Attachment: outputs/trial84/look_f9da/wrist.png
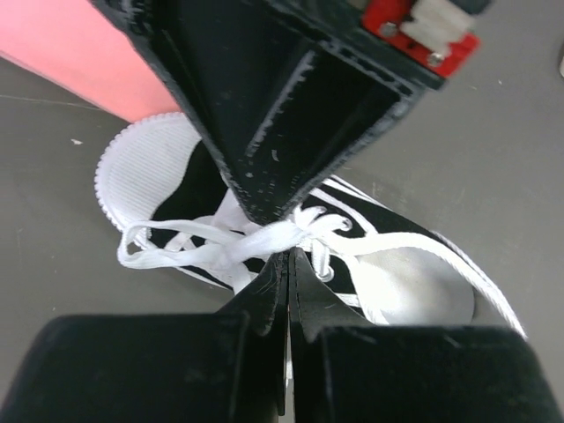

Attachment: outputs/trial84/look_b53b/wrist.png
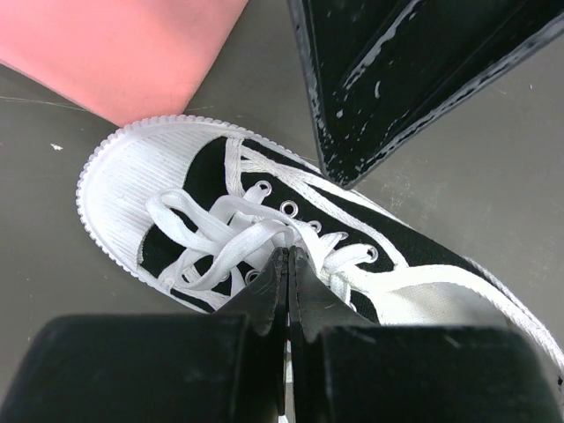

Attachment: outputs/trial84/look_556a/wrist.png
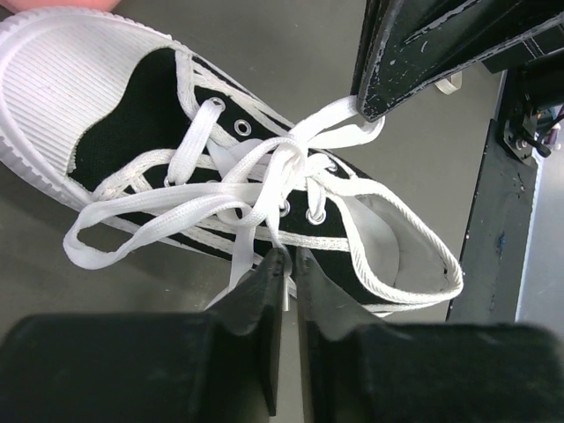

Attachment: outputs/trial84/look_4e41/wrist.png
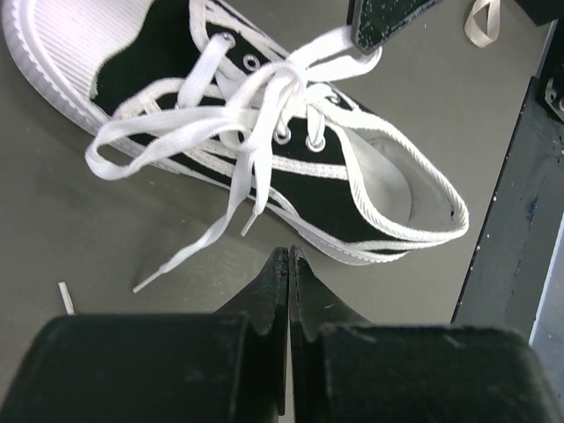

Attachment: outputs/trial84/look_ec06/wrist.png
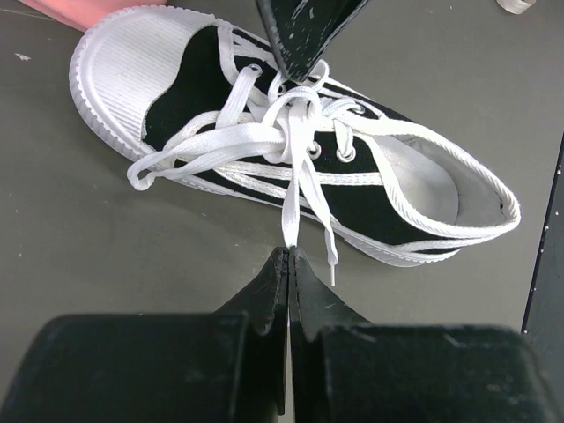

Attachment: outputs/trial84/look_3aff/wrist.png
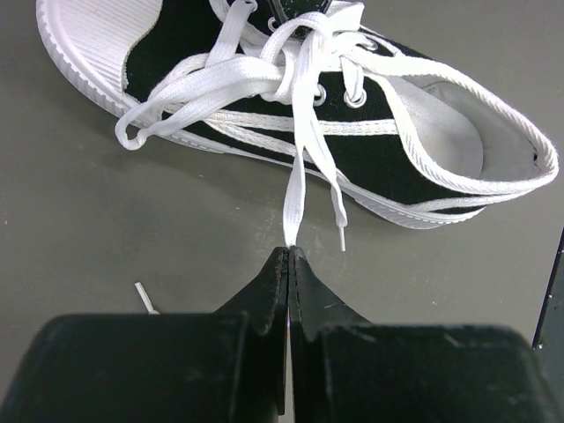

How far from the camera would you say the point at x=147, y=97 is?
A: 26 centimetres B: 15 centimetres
B
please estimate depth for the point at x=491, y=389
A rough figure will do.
3 centimetres
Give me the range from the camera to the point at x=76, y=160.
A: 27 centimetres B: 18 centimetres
B
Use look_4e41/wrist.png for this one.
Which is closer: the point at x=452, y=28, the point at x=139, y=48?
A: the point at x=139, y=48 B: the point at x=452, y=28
A
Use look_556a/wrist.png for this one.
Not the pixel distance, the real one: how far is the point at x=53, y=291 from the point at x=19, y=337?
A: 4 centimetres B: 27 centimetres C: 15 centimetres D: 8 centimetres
C
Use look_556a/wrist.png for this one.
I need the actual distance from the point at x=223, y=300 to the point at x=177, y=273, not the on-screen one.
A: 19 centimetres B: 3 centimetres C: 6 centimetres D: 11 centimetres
D
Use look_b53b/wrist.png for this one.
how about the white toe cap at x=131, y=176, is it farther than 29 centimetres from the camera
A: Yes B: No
B
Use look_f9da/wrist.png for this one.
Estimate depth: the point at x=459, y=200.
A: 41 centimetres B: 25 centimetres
B
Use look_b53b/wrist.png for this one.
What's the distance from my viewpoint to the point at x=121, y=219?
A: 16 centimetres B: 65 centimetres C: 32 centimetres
A
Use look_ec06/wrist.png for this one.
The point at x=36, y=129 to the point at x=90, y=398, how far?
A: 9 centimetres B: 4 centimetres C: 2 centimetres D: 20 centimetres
D
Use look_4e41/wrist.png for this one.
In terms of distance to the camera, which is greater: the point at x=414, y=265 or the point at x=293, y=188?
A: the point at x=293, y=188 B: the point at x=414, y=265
B
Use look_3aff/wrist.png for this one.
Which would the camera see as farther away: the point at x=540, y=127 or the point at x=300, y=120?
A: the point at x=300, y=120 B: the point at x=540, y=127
B
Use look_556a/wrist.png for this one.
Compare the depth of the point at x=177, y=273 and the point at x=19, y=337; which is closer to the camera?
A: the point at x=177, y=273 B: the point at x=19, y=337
B
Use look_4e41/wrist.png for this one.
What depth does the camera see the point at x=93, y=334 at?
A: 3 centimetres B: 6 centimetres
A
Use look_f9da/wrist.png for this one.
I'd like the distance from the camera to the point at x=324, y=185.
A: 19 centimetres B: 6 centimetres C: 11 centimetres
A
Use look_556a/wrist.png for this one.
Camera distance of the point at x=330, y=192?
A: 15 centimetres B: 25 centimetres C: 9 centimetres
A
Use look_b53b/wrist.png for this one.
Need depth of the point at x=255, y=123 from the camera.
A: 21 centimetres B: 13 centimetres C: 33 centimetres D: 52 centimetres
A
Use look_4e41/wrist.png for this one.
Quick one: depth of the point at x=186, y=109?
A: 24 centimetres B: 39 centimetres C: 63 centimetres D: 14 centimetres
D
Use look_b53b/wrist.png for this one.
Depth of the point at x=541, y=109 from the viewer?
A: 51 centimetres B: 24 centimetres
B
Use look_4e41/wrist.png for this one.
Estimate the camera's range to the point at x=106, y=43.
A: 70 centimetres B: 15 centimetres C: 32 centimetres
B
